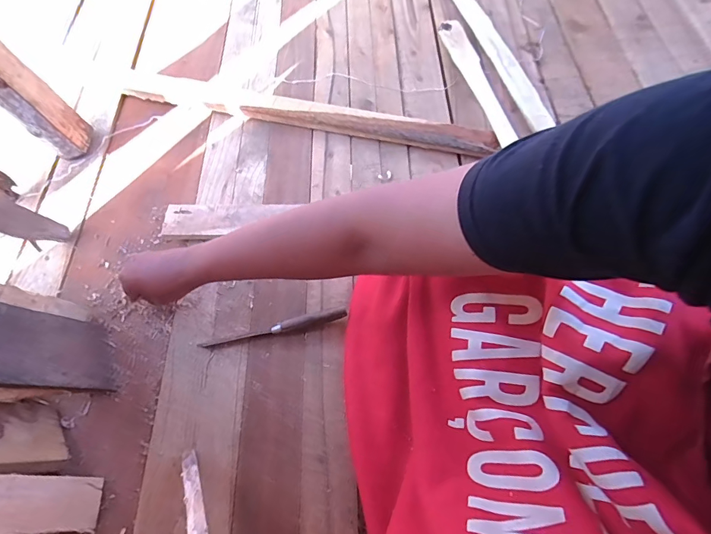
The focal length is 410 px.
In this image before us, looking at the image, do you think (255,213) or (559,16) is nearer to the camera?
(255,213)

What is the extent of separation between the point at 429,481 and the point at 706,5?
1.107 meters

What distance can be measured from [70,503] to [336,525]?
0.306m

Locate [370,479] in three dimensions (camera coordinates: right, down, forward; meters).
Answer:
(0.017, 0.252, 0.485)

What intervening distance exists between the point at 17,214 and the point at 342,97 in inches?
23.28

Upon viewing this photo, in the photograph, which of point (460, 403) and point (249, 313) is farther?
point (249, 313)

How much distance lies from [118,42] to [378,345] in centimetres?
83.4

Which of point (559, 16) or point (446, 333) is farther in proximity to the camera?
point (559, 16)

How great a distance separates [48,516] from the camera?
42.8 centimetres

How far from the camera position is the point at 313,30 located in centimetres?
90.5

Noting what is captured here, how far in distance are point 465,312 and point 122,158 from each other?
692 millimetres

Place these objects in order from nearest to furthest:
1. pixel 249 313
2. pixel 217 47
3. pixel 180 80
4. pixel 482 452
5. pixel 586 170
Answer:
1. pixel 586 170
2. pixel 482 452
3. pixel 249 313
4. pixel 180 80
5. pixel 217 47

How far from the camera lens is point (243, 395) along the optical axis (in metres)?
0.550

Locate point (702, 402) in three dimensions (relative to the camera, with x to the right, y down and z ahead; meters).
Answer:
(0.288, 0.113, 0.356)

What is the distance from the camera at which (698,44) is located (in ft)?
2.808

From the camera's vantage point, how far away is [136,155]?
0.764 metres

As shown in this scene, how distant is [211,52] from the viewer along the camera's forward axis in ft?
2.940

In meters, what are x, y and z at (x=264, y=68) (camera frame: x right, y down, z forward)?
(-0.195, -0.419, 0.852)

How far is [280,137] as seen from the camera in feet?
2.493

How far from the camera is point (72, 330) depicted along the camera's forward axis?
1.702ft

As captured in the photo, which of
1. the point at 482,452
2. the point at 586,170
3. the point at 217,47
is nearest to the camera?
the point at 586,170

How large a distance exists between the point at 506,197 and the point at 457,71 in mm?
639

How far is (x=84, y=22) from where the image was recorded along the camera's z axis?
0.960 metres
